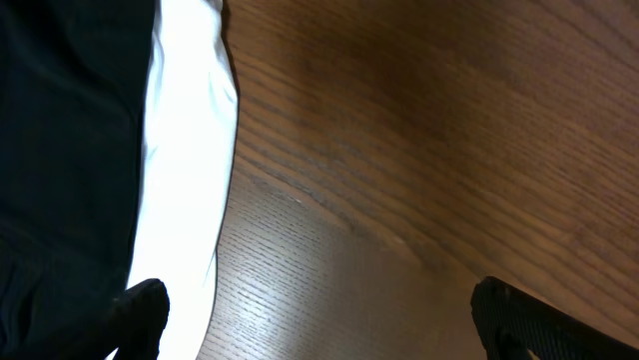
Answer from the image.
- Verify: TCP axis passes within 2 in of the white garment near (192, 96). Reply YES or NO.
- NO.
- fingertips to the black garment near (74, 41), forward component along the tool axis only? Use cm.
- 14.9 cm.
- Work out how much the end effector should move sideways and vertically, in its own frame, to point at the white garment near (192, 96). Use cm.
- Left 8.7 cm; up 2.7 cm.
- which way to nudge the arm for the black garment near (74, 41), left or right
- Left.
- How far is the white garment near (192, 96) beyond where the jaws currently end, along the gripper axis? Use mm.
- 150 mm.
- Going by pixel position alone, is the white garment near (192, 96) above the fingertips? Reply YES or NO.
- YES.
